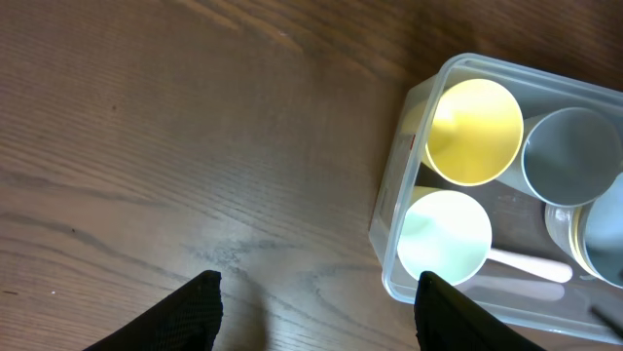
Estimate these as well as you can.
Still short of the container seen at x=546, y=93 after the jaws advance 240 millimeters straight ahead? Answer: no
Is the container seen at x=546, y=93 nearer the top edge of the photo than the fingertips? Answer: Yes.
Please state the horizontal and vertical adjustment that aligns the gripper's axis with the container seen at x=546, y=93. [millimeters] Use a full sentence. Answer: The horizontal and vertical correction to target the container seen at x=546, y=93 is 176 millimeters to the right and 24 millimeters up.
